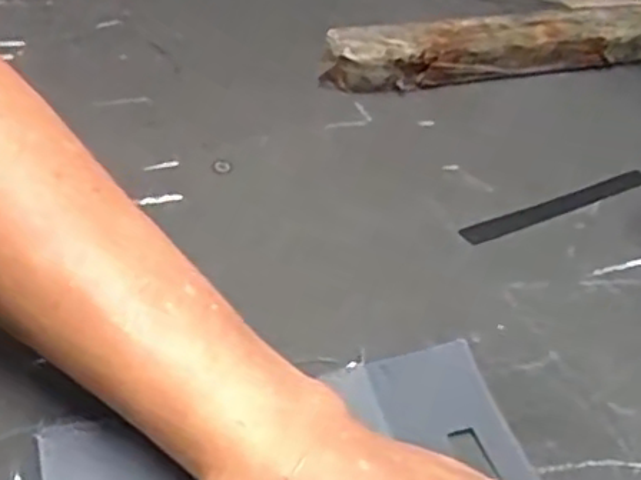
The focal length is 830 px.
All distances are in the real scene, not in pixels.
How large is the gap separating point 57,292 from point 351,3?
0.489m

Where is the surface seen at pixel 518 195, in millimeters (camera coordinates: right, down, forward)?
(112, -25, 467)

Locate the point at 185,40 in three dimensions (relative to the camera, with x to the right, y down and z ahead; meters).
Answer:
(-0.095, -0.141, 0.584)

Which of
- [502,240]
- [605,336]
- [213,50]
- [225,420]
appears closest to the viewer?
[225,420]

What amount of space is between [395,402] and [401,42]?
0.289m

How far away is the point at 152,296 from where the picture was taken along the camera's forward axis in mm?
268

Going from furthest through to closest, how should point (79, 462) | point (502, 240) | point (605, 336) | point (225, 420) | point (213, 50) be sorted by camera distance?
1. point (213, 50)
2. point (502, 240)
3. point (605, 336)
4. point (79, 462)
5. point (225, 420)

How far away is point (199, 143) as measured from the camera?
476 mm

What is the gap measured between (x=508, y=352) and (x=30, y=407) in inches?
7.97

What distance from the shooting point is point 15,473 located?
0.290 metres

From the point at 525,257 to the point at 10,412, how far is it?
26.0 cm

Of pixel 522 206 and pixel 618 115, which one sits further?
pixel 618 115

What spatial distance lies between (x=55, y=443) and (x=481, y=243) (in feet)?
0.773

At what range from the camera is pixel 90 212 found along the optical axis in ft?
0.916

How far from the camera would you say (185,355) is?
26.1 centimetres

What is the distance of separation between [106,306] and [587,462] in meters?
0.197

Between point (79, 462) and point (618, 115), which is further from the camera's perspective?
point (618, 115)

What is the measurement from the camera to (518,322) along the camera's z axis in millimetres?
387

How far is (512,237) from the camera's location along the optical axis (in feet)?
1.446

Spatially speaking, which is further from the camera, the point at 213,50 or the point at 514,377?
the point at 213,50

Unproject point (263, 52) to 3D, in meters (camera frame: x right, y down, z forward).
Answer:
(-0.039, -0.131, 0.577)

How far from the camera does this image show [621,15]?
1.974 feet

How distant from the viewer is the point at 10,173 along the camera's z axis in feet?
0.903
